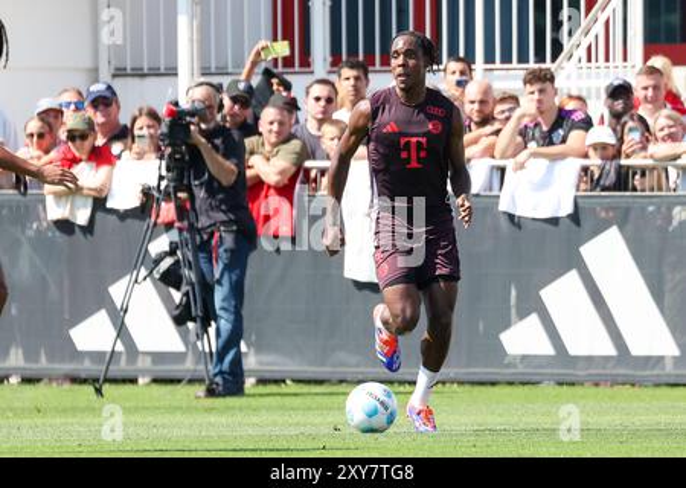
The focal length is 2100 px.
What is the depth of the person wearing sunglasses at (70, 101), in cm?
2007.8
